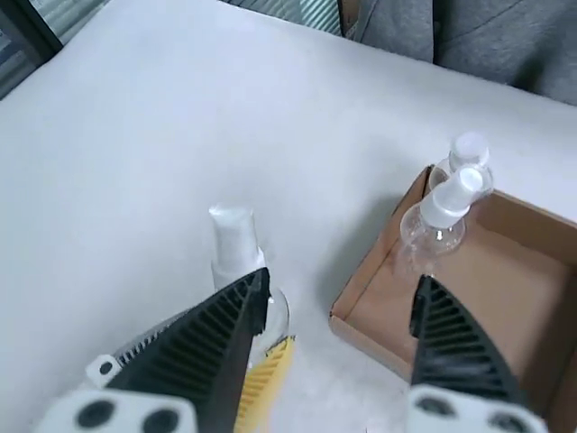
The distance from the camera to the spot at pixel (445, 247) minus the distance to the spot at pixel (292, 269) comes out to -8.2 centimetres.
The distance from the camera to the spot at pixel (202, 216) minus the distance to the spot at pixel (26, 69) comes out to -15.3 centimetres.
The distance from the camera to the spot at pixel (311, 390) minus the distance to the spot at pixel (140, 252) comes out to -7.8 centimetres.
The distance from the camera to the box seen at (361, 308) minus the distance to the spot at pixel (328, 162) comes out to -6.8 centimetres.
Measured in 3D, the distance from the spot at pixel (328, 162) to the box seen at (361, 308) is 14.8 centimetres.
